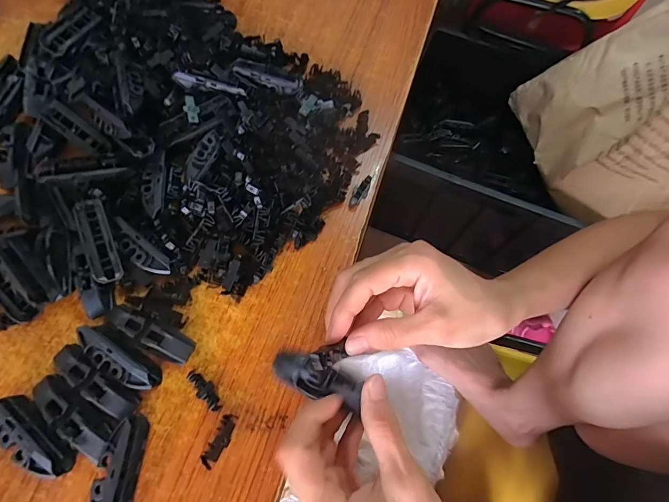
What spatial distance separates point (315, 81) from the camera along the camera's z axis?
0.400m

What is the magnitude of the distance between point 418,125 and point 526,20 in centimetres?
32.5

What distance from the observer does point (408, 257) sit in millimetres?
222

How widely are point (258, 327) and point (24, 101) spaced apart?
31.9cm

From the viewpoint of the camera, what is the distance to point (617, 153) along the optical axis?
2.109 feet

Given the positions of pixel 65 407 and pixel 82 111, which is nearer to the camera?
pixel 65 407

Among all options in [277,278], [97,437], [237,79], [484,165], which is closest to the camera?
[97,437]

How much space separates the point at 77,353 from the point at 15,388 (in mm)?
55

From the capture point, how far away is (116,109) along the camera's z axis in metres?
0.324

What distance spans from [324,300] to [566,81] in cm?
78.4

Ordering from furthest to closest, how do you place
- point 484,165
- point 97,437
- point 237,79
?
point 484,165 > point 237,79 > point 97,437

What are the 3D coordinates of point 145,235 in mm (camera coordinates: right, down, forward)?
(-161, -13, 317)

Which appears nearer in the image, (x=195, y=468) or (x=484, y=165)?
(x=195, y=468)

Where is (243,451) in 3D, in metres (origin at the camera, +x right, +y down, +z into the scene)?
(-0.065, 0.143, 0.264)

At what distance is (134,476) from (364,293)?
7.92 inches

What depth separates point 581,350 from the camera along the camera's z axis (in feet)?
0.881

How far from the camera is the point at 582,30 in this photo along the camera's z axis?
81.3 cm

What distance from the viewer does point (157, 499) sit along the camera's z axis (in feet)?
0.822

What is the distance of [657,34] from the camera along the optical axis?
67.7 centimetres

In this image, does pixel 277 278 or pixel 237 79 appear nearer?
pixel 277 278

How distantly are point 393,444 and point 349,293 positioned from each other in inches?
3.28

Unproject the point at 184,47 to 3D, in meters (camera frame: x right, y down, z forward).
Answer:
(-0.147, -0.199, 0.364)

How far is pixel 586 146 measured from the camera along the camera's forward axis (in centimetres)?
72.1
